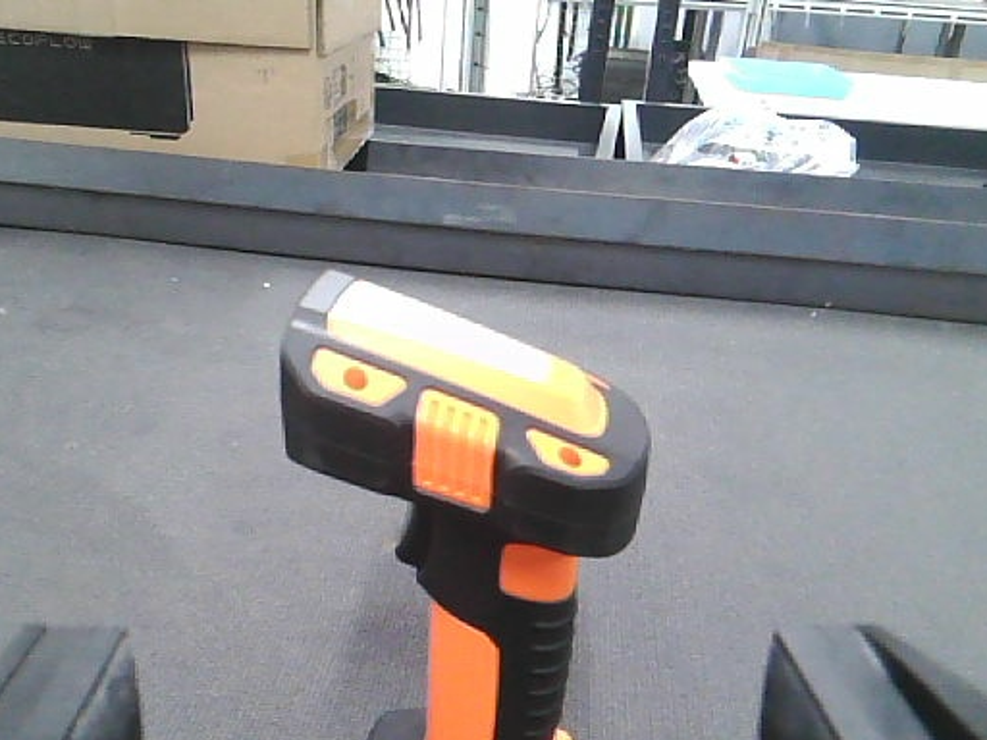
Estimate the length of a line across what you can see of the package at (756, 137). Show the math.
Actual size ~ 26.5 cm
Edge pixels: (677, 131), (854, 146)
Apparent size = sqrt((854 - 677)**2 + (146 - 131)**2) = 178 px
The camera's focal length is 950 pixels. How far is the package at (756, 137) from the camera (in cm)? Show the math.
Depth = focal length * actual size / apparent size = 950 * 26.5 / 178 = 141.4 cm
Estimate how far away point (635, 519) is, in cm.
25.8
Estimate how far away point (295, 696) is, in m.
0.389
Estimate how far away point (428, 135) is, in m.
1.691
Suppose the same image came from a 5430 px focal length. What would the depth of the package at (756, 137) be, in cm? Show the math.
Depth = focal length * actual size / apparent size = 5430 * 26.5 / 178 = 808.4 cm
